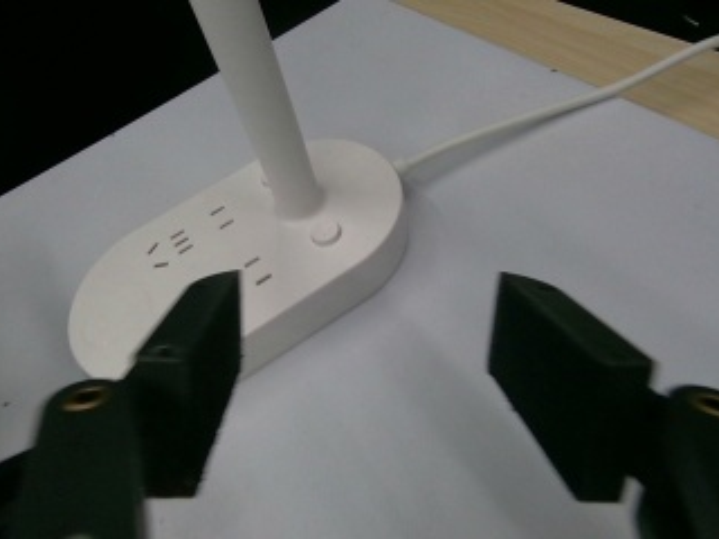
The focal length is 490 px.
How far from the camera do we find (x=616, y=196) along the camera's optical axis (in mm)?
258

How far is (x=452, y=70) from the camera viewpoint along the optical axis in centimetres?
34.7

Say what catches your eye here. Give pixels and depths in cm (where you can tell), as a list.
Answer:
- stem [257, 106]: 18.8 cm
- small round button [326, 232]: 23.3 cm
- white cord [565, 106]

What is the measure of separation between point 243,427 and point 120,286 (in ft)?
0.31

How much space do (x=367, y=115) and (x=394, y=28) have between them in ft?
0.36

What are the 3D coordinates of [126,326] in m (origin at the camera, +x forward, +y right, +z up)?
(0.222, -0.110, -0.027)

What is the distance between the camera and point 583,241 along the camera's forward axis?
9.67 inches

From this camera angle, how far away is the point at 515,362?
0.10 meters

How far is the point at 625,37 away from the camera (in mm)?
348

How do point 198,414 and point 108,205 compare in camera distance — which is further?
point 108,205

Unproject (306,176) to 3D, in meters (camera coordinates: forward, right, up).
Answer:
(0.227, -0.025, 0.044)

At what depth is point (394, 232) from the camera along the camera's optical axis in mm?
235

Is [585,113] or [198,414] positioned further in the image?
[585,113]

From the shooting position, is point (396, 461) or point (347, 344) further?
point (347, 344)

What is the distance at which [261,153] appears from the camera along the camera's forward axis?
210 mm

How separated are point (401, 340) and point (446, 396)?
0.03 meters

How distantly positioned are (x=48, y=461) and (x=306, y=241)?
0.18 metres

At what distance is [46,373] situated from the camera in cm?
25.2
